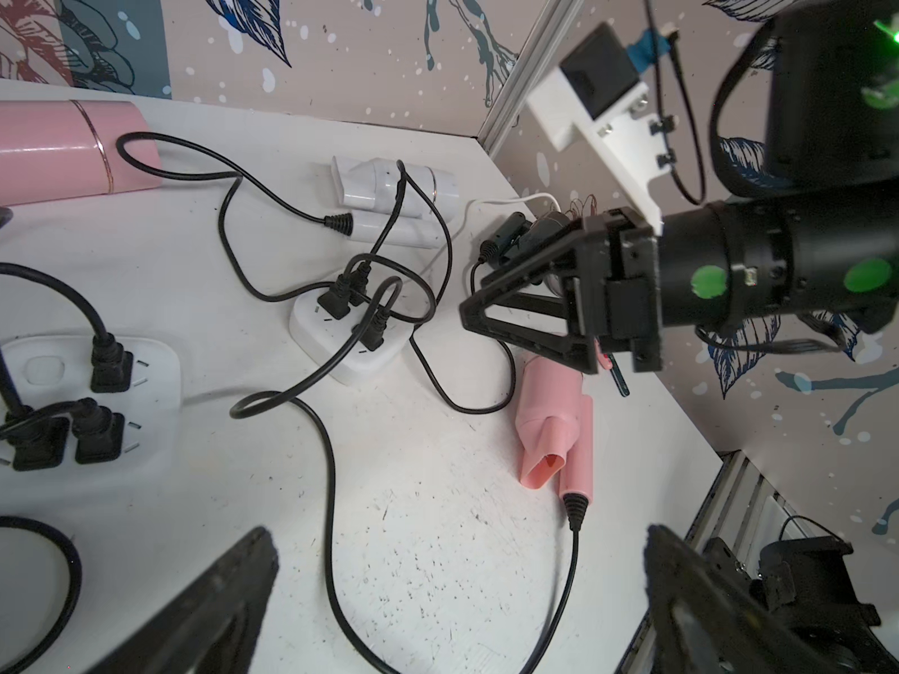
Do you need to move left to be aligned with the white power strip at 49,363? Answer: yes
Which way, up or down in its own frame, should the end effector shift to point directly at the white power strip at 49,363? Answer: down
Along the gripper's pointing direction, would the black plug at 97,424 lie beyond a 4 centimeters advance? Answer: yes
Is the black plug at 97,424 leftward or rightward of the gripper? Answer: left
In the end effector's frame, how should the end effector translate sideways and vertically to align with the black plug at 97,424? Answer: left by 193 millimeters, down by 47 millimeters
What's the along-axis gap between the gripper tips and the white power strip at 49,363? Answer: approximately 135 millimeters
